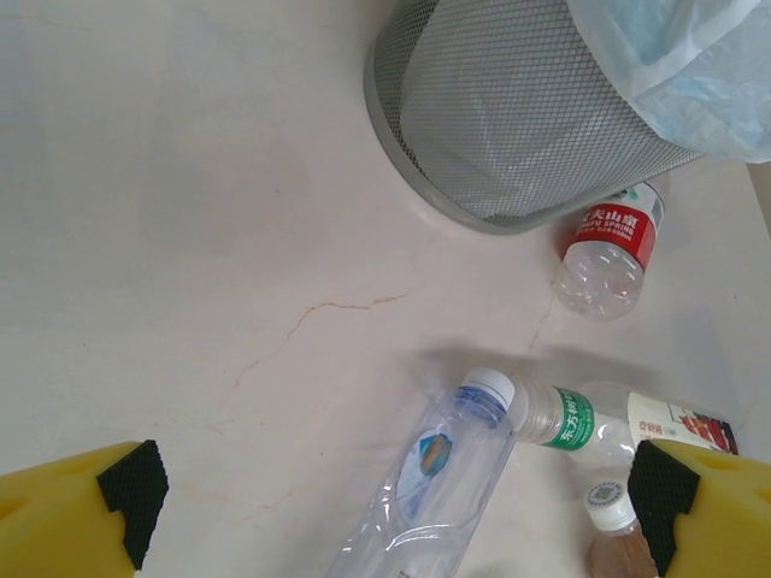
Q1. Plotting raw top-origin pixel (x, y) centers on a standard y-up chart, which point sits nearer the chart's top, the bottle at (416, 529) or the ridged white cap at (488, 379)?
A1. the bottle

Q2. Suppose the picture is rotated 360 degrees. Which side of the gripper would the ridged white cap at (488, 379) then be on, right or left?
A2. right

